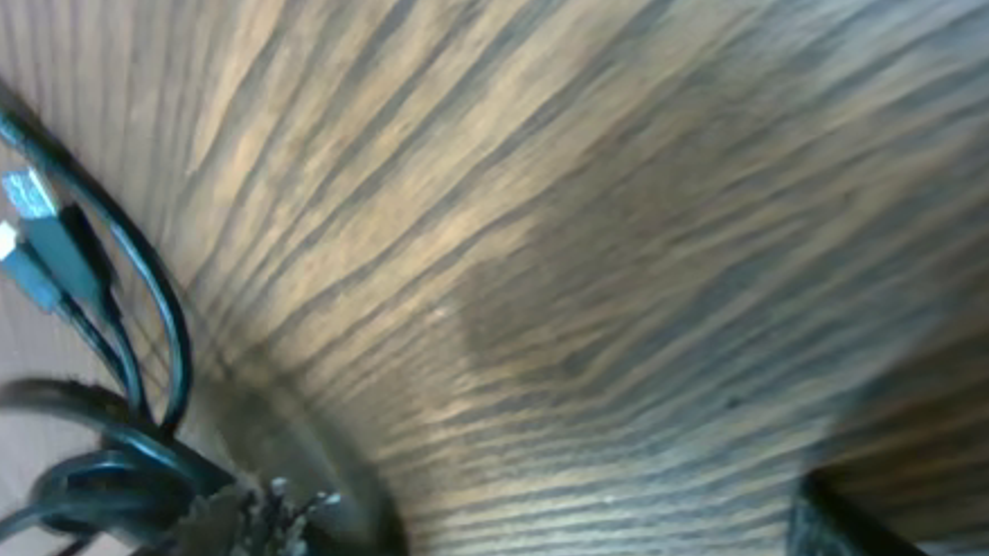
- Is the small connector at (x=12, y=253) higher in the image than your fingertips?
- Yes.
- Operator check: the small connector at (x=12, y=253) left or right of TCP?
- Hmm, left.
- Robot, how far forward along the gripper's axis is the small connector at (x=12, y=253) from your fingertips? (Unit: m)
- I'd say 0.107 meters.
